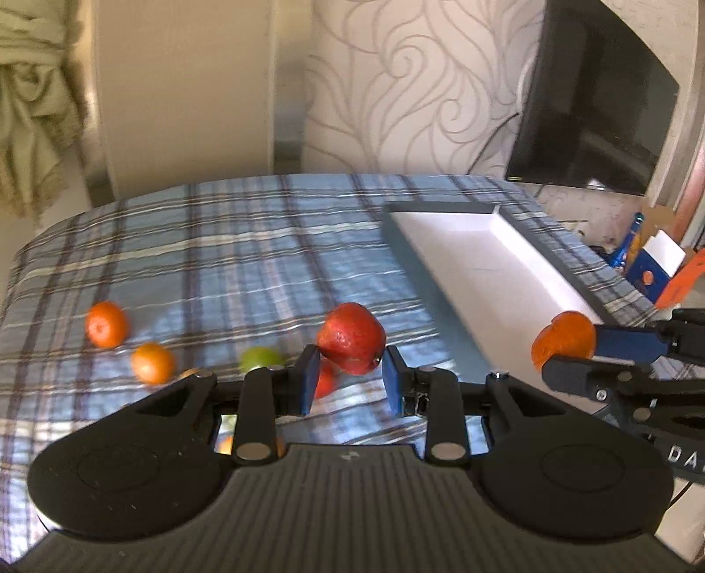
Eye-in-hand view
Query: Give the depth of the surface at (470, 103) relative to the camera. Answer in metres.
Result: From the lens, the surface at (470, 103) is about 0.599 metres away.
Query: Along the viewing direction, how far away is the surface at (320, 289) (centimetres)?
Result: The surface at (320, 289) has a depth from the camera of 30.4 centimetres.
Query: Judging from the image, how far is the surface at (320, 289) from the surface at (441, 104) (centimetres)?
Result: In the real scene, the surface at (320, 289) and the surface at (441, 104) are separated by 50.4 centimetres, point to point.
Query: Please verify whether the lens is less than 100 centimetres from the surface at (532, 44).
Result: Yep
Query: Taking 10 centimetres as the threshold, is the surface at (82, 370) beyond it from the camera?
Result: Yep
